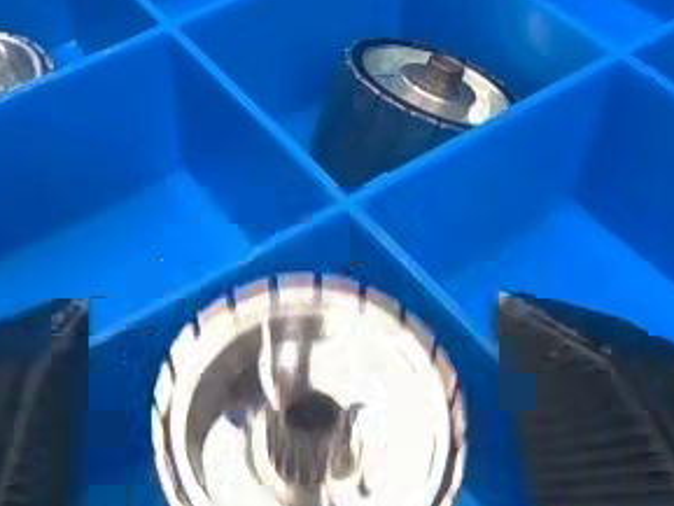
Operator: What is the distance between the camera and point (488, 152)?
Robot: It's roughly 15.8 cm from the lens.
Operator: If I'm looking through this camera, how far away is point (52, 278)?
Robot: That's 17.0 cm.
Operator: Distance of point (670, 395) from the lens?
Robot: Maybe 8.0 cm.
